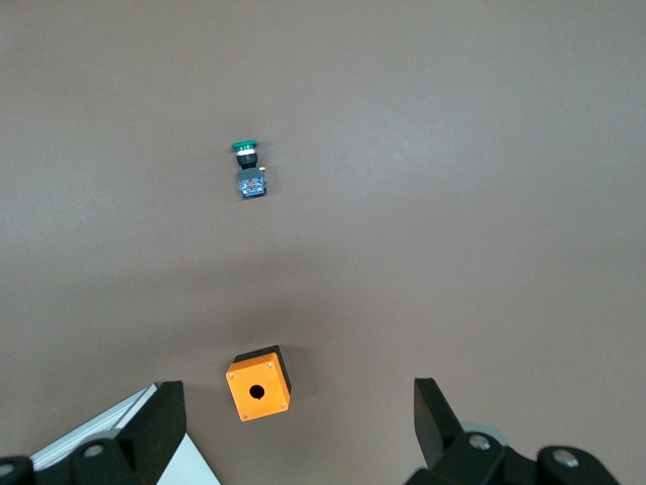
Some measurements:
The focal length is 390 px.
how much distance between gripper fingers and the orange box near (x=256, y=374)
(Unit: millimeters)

Around 422 mm, I'd say.

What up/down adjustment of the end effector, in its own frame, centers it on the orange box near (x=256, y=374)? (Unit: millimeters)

It's 171 mm down.

